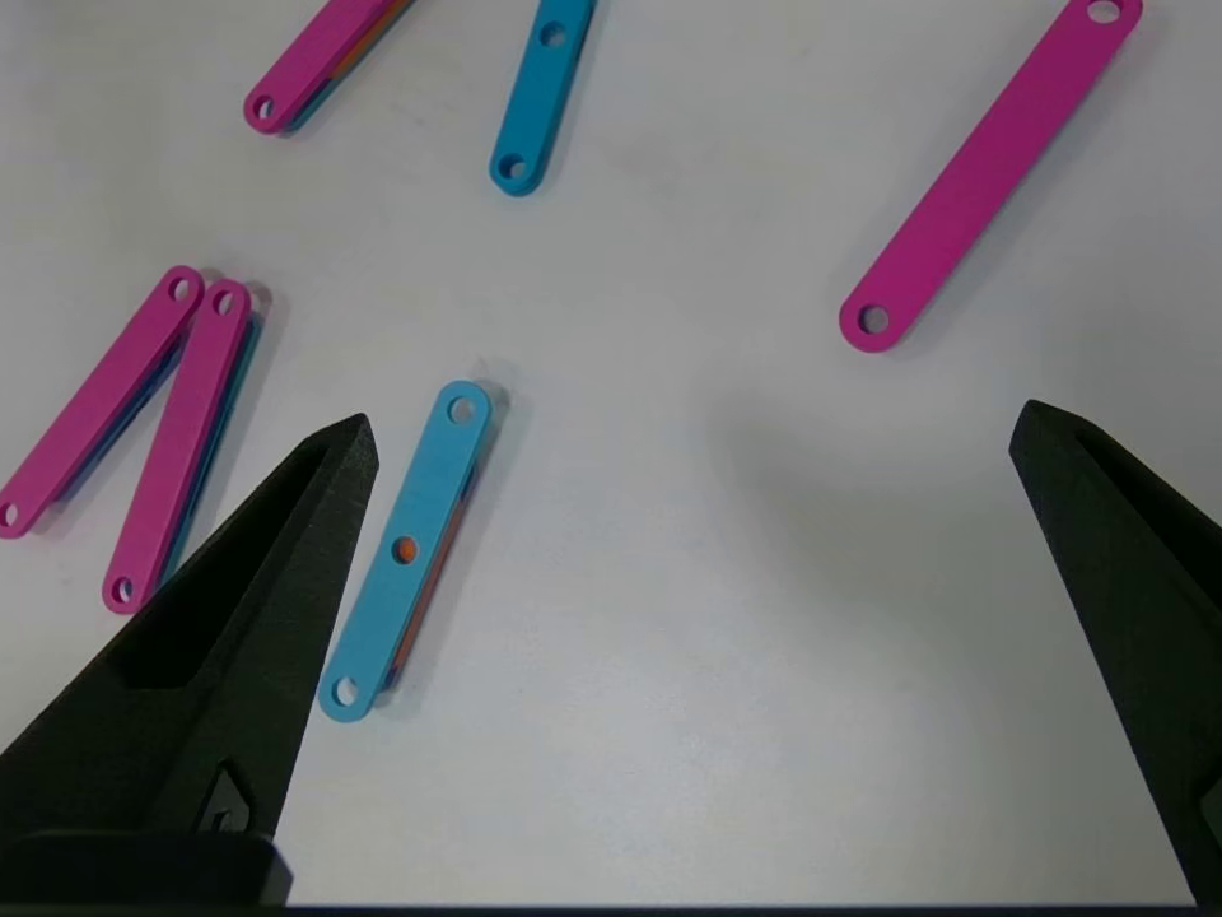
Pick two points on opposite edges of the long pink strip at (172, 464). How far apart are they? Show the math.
Real size ≈ 12.8 cm
Edge pixels: (121, 613), (235, 283)
Size in the image = √((235 - 121)² + (613 - 283)²) = 349 px
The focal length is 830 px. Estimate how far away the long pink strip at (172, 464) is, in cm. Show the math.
Distance from the camera = focal length · real size / size in the image = 830 · 12.8 / 349 = 30.4 cm
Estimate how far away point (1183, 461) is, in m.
0.229
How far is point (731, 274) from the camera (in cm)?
27.0
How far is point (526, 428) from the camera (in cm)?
28.0
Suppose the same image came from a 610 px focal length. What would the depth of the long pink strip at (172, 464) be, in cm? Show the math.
Distance from the camera = focal length · real size / size in the image = 610 · 12.8 / 349 = 22.4 cm
